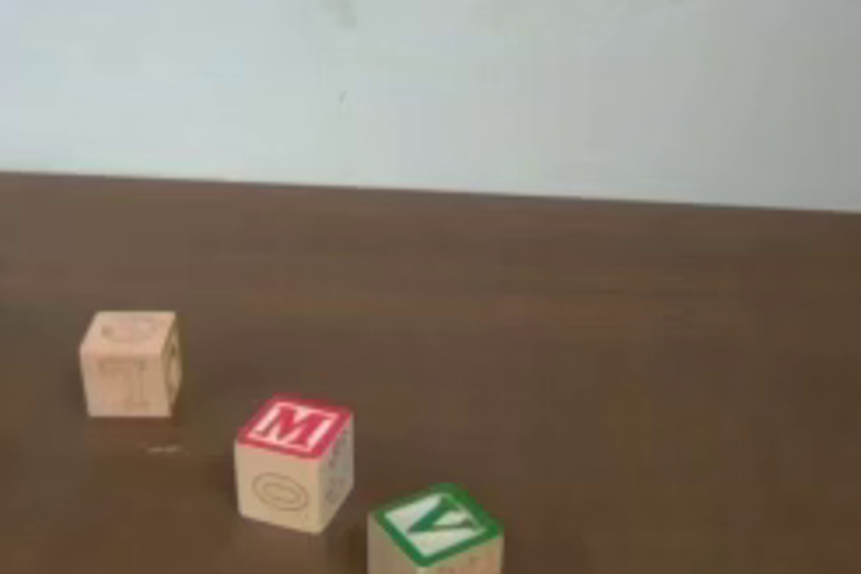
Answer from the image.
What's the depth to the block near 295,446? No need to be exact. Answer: ~37 centimetres
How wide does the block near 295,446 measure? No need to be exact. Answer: ~4 centimetres
